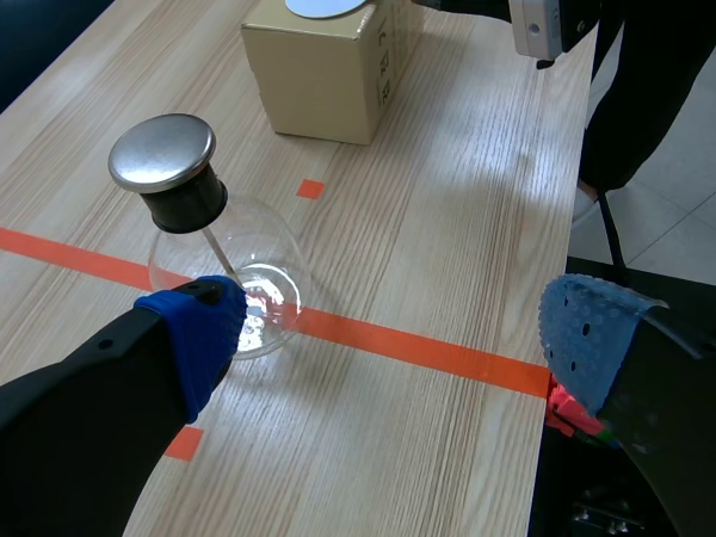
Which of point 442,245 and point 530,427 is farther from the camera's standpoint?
point 442,245

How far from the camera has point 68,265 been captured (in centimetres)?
38.7

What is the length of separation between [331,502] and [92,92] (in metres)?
0.50

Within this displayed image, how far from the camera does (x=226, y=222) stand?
25.4 cm

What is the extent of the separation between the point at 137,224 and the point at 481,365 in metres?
0.30

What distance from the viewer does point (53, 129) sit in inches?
19.41

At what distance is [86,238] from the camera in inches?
15.83

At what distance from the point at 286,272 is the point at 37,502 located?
0.767 ft

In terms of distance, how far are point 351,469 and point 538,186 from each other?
0.25m

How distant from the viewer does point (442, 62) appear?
46.6cm

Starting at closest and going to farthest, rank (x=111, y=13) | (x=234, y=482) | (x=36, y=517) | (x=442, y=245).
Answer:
1. (x=36, y=517)
2. (x=234, y=482)
3. (x=442, y=245)
4. (x=111, y=13)

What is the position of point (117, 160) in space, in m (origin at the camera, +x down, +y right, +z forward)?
(-0.049, -0.109, 0.212)

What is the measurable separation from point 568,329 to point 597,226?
1.24 metres

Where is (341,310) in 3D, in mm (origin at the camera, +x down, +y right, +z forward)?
(30, -11, 332)

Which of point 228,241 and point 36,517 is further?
point 228,241

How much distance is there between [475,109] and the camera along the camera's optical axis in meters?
0.43

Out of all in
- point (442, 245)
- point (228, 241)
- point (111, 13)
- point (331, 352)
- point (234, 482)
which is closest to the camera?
point (228, 241)

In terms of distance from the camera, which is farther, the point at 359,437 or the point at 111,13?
the point at 111,13

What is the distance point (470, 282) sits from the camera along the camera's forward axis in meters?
0.33

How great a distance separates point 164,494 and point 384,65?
36.2cm

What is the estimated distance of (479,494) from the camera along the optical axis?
0.26m

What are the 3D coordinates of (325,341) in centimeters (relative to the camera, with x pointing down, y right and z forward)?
(5.0, -2.2, 32.1)

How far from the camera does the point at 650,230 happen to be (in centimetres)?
119.8
